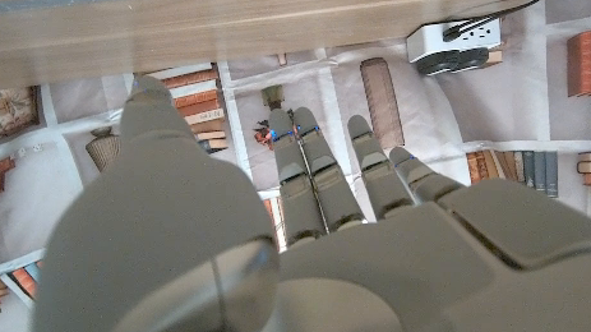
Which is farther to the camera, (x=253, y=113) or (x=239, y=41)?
(x=253, y=113)

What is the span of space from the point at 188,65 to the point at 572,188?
2.501 feet

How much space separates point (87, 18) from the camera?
308mm

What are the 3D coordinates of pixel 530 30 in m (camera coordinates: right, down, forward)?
(0.433, -0.230, 0.488)

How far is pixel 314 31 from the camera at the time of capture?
1.417 ft

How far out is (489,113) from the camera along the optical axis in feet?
1.789

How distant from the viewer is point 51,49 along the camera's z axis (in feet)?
1.244

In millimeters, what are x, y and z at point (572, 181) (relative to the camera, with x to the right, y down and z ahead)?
(533, 28, 517)

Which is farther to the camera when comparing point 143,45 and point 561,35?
point 561,35

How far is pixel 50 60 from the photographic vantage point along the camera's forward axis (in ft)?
1.383

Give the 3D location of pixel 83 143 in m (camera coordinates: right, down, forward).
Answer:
(-0.393, -0.039, 0.554)

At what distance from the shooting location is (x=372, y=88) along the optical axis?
51.6cm

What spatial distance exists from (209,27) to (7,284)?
23.96 inches

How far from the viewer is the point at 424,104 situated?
20.09 inches

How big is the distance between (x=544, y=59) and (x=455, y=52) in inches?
7.05

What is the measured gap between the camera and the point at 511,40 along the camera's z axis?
505mm

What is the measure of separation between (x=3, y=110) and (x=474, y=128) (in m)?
0.886

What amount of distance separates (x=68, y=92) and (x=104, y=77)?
6.8 cm

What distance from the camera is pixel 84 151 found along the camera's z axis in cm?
55.7

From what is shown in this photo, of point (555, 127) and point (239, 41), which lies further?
point (555, 127)

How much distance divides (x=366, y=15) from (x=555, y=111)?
1.359 feet
